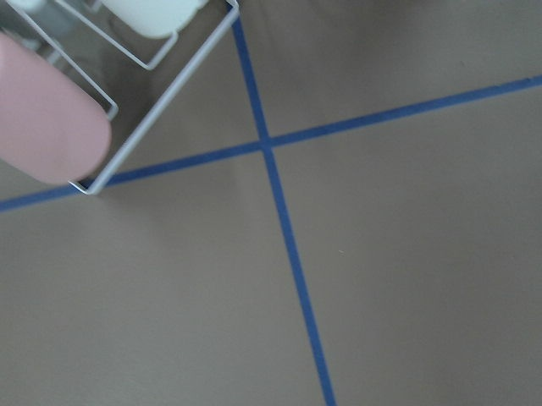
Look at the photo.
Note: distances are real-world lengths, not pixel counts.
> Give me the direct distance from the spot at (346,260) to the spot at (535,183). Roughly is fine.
20 centimetres
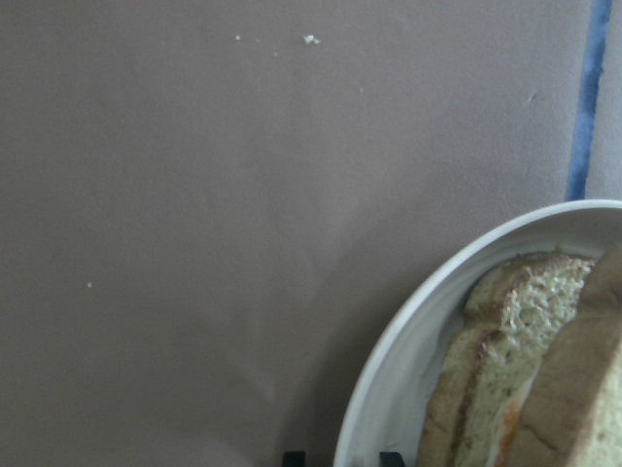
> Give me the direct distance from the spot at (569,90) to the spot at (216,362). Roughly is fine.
18 centimetres
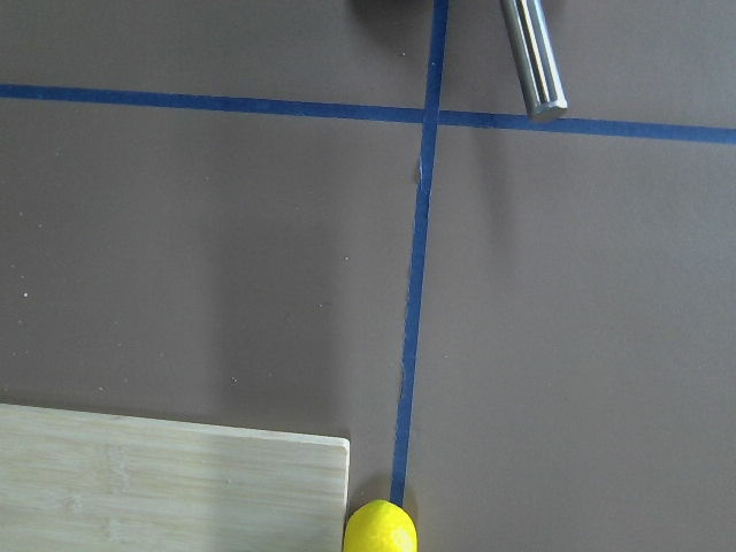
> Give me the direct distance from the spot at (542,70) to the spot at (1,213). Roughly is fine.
40 centimetres
